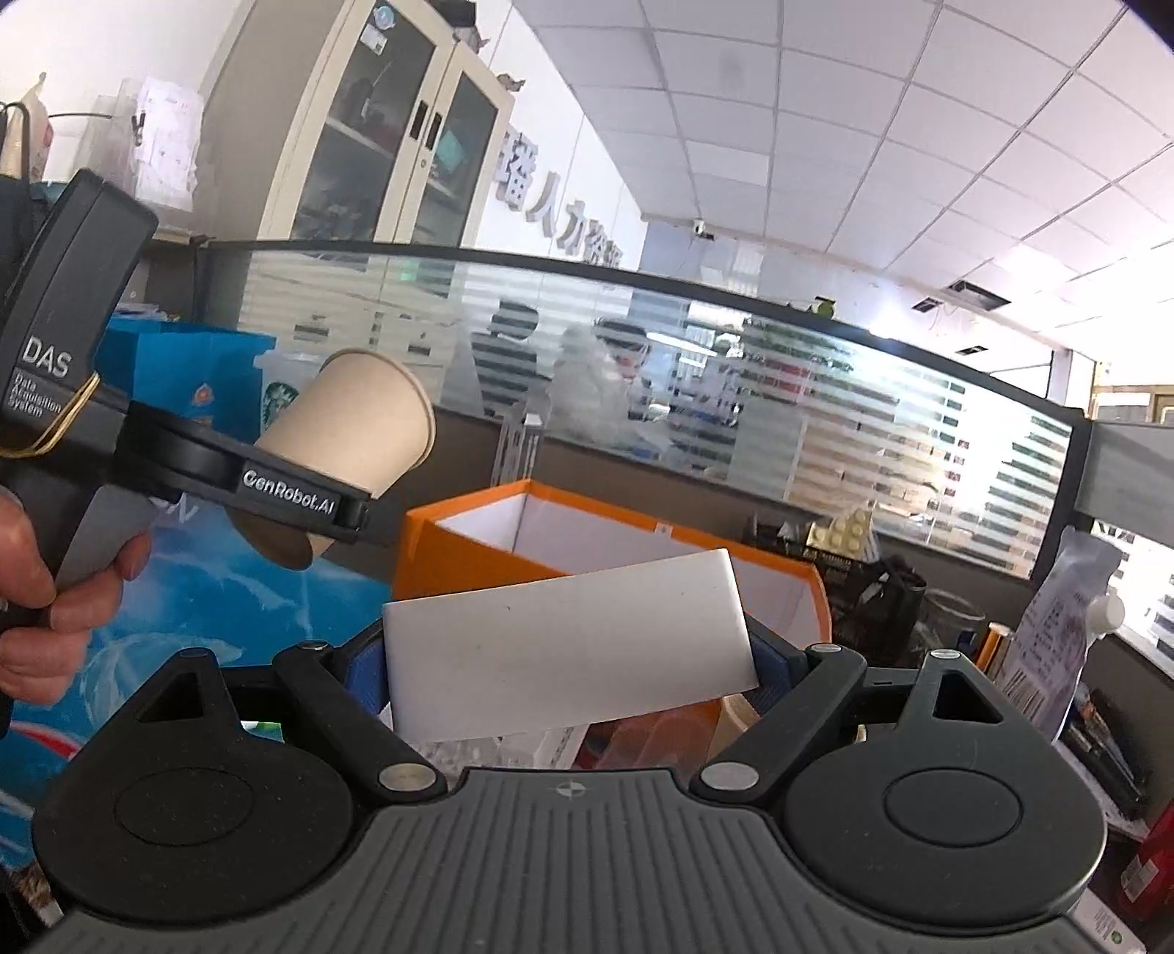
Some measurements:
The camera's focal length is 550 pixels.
How much distance separates the camera from the white flat rectangular plate @ [566, 646]? Answer in inches. A rough figure will do. Say it as you would aloud. Answer: four inches
Does the white flat rectangular plate @ [566, 646] fit in 2 inches of space side to side? Reply YES or NO. Answer: YES
